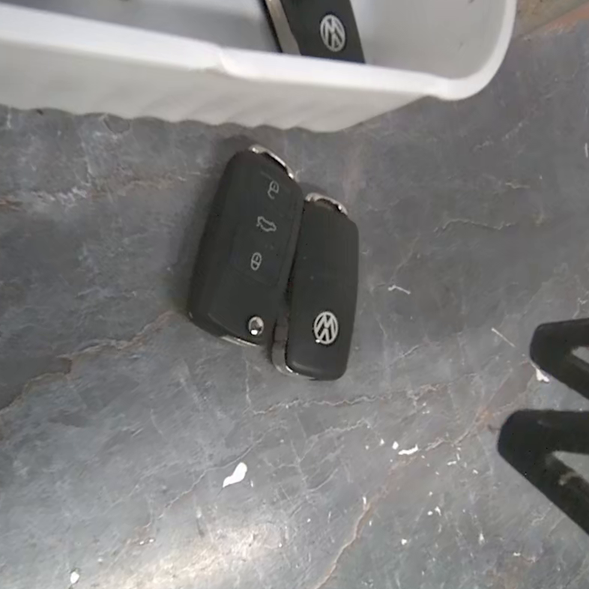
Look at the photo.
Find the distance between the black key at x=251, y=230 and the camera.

Around 17.8 cm.

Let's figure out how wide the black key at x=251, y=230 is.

Around 3.4 cm.

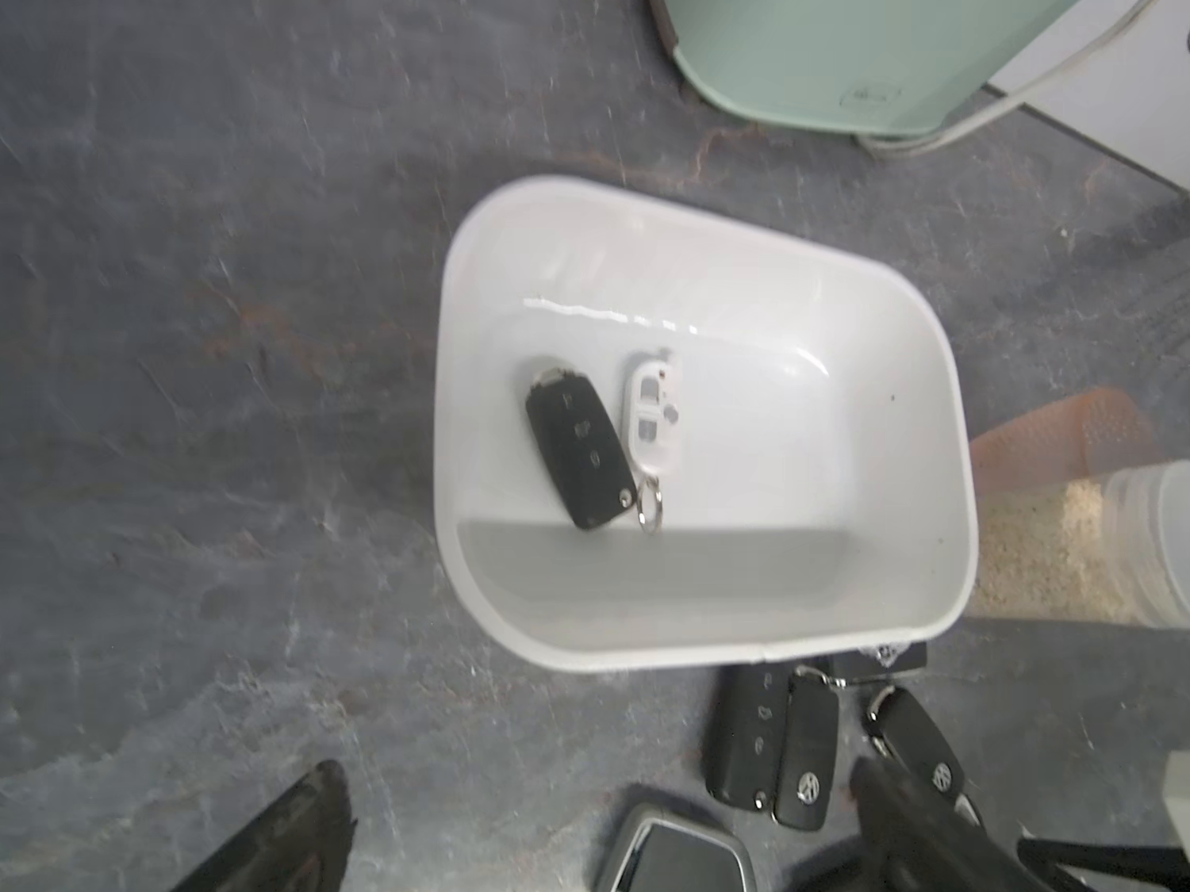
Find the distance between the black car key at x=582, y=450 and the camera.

Around 23.1 cm.

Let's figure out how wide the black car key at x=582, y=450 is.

Around 3.4 cm.

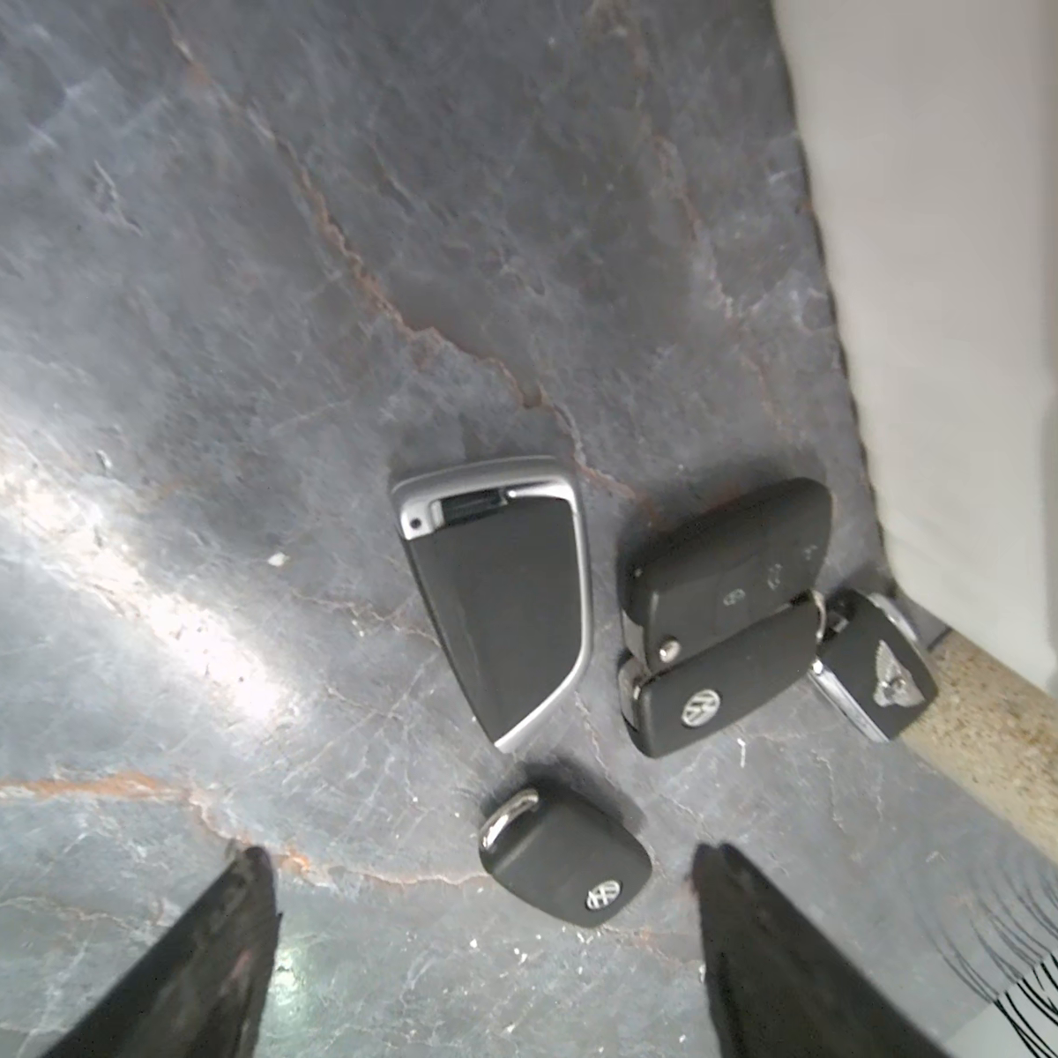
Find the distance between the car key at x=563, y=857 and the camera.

Around 17.8 cm.

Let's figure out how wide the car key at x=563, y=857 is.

Around 3.5 cm.

